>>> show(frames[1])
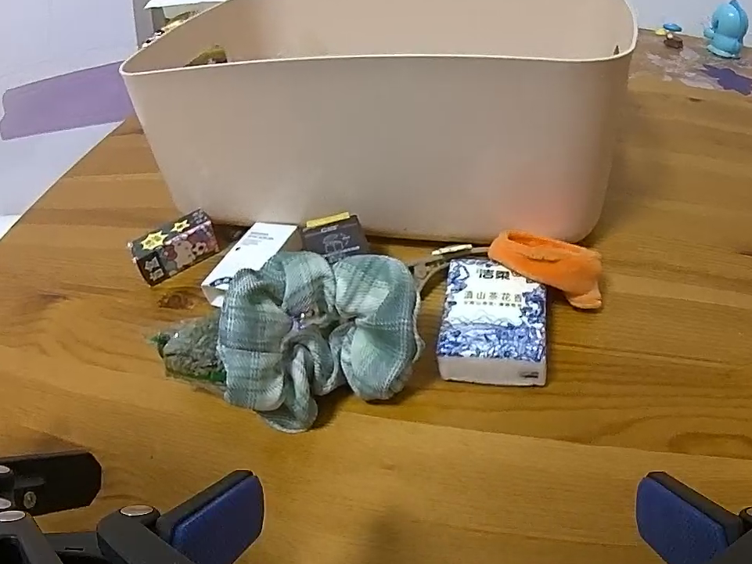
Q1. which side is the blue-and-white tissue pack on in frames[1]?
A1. right

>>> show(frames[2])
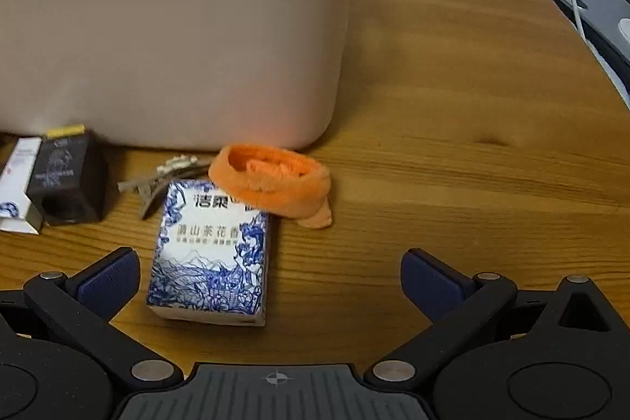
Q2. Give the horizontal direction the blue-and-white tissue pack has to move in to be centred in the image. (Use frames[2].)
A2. right

